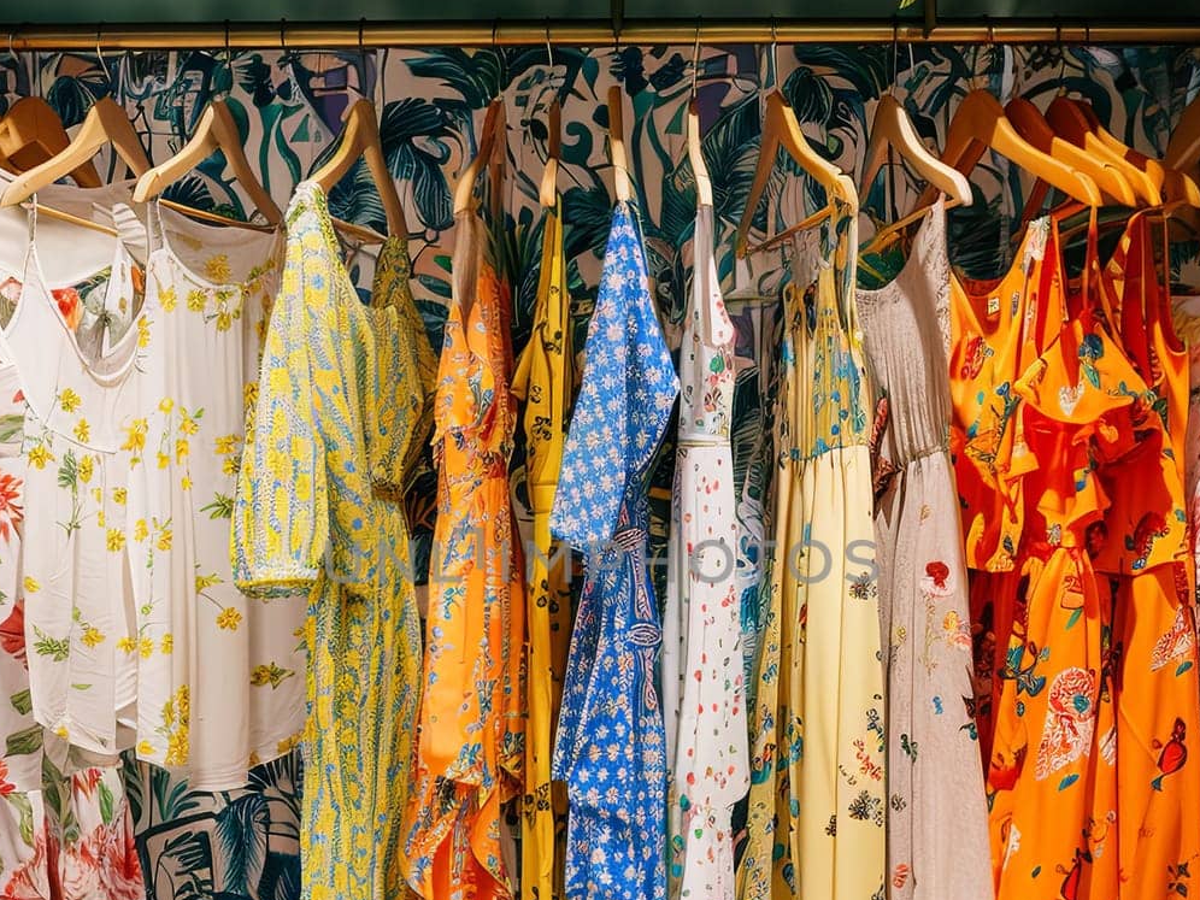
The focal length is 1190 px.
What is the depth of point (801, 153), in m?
1.38
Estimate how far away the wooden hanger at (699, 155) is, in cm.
130.8
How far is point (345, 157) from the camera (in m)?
1.42
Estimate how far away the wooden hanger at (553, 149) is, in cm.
139.8
